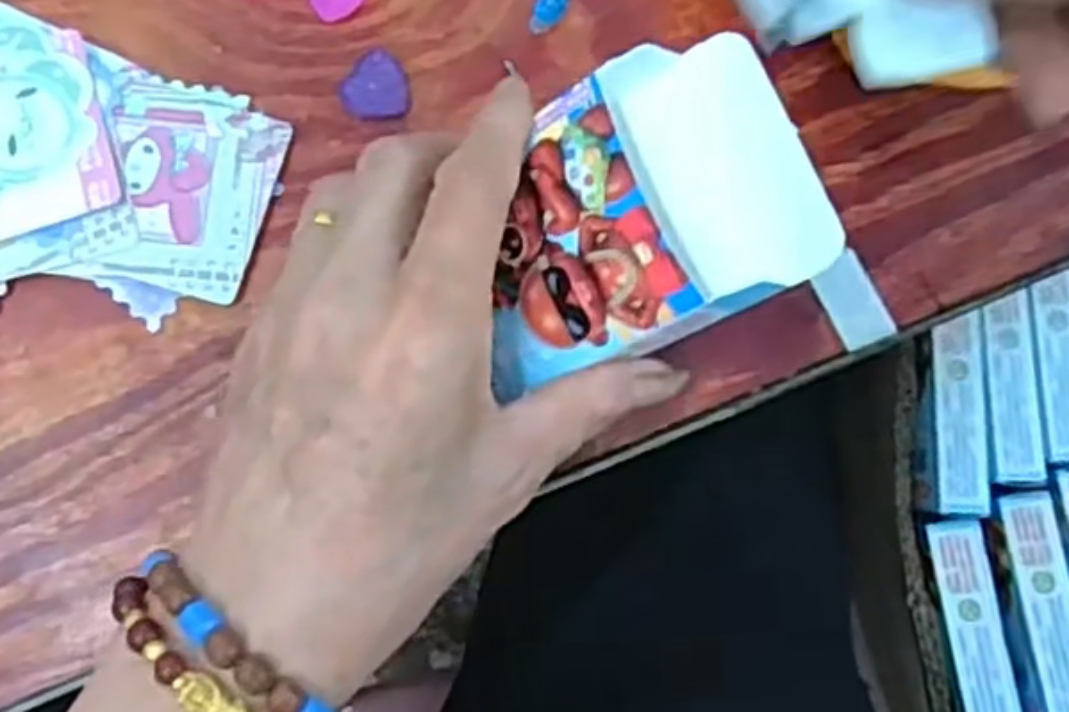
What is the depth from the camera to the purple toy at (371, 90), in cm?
35.5
